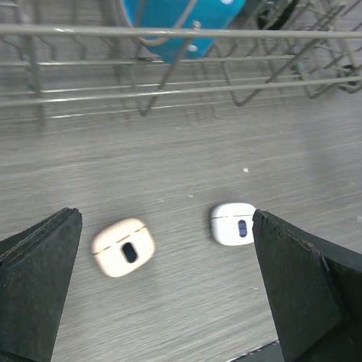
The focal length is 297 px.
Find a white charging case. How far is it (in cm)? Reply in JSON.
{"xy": [233, 223], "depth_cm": 30.3}
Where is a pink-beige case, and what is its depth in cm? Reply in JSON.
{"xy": [123, 248], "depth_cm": 25.9}
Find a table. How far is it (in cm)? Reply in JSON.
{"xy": [323, 174], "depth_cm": 39.2}
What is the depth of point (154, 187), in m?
0.31
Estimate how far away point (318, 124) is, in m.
0.41
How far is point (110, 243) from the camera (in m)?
0.26
